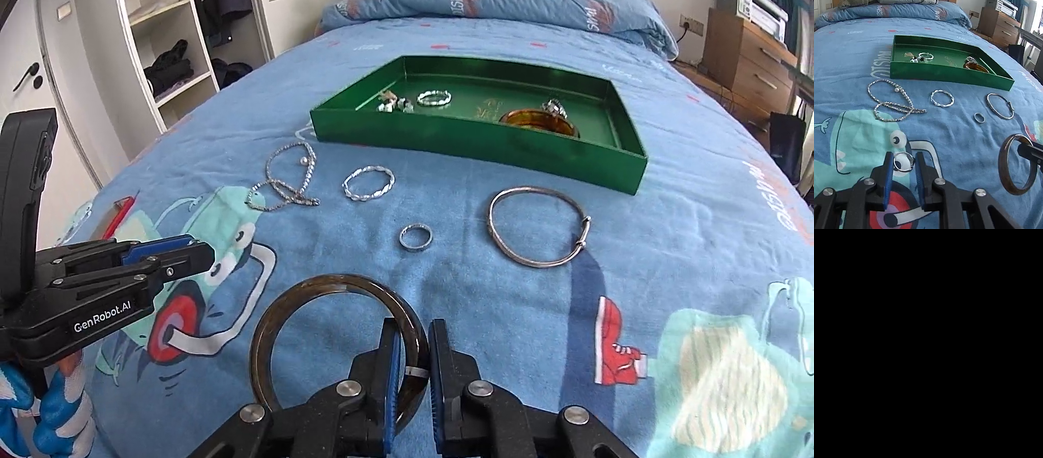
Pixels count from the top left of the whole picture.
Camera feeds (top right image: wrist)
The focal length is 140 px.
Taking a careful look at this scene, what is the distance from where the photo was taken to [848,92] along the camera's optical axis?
201 millimetres

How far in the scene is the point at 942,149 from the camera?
17.2 centimetres

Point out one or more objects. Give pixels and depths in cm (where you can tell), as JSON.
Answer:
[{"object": "twisted silver bangle", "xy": [942, 98]}, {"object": "thin silver bangle", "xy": [1000, 105]}, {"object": "amber bangle", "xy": [976, 67]}, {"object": "green tray", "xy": [951, 75], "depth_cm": 25.9}, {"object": "small silver ring", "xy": [904, 161]}, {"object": "beaded necklace", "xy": [891, 103]}]

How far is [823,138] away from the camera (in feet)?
0.460

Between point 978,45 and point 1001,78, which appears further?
point 978,45

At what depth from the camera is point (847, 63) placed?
268mm

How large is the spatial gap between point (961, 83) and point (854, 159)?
24.2 centimetres

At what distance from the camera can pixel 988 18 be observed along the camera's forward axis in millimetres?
1432

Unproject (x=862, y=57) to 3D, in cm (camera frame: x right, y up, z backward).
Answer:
(-16.3, 15.0, -29.6)

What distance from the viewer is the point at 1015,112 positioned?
0.256 meters

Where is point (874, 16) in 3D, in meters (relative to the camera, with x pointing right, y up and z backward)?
(-0.430, 0.891, -0.912)

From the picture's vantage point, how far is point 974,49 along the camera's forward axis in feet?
1.432

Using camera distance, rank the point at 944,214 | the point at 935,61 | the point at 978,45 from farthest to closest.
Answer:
1. the point at 978,45
2. the point at 935,61
3. the point at 944,214

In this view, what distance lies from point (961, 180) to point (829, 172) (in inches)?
6.26

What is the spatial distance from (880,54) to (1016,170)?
0.386m

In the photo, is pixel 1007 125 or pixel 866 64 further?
pixel 866 64

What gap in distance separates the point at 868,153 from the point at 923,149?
68 millimetres

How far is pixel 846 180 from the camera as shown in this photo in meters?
0.118
